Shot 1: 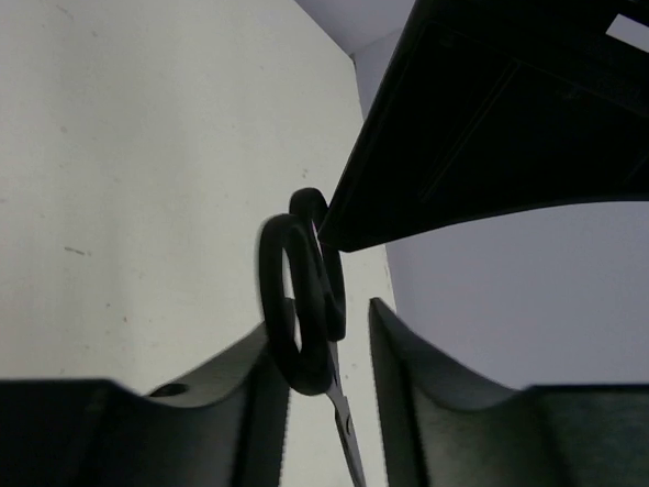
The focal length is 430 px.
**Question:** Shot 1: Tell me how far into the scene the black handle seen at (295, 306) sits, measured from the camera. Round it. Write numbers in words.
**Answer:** Eleven centimetres

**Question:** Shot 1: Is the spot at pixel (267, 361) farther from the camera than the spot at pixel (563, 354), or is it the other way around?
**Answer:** The spot at pixel (563, 354)

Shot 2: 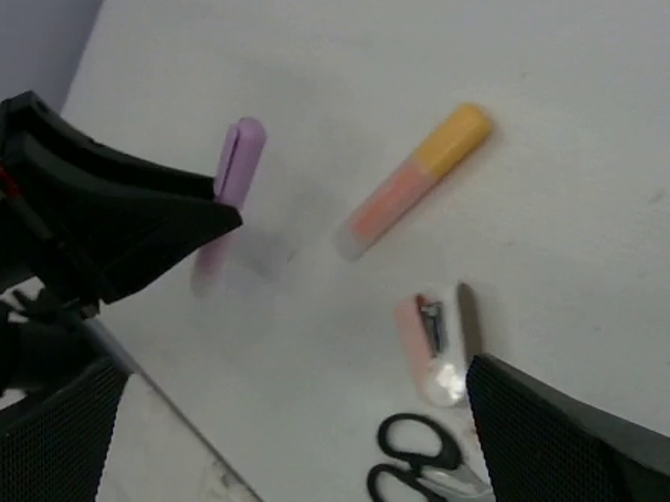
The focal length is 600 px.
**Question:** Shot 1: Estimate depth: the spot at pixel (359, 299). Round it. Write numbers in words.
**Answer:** Sixty-two centimetres

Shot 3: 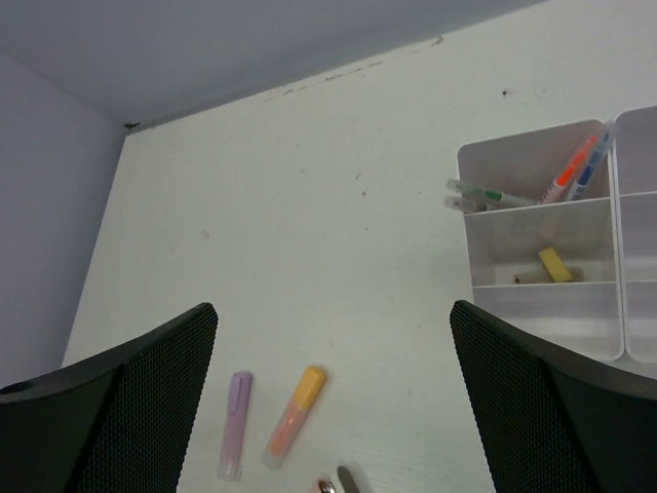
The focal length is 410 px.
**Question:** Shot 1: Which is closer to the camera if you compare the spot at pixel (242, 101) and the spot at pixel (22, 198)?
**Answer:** The spot at pixel (22, 198)

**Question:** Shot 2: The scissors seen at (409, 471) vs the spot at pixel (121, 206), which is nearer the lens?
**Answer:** The spot at pixel (121, 206)

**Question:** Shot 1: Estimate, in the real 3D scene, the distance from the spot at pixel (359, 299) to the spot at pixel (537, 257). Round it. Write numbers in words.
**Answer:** Twenty-nine centimetres

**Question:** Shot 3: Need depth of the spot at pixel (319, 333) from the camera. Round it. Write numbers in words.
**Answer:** Forty-six centimetres

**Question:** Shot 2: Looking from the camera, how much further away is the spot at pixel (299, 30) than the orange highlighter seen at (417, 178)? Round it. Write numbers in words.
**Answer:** Eleven centimetres

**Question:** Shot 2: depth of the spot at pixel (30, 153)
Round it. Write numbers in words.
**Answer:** Twenty-six centimetres

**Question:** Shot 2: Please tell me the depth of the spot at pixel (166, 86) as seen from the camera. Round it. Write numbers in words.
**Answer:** Fifty-seven centimetres

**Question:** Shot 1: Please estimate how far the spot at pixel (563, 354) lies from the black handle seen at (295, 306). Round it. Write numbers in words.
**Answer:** Sixty-five centimetres

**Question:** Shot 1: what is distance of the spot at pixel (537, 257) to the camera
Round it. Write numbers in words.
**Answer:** Sixty-six centimetres

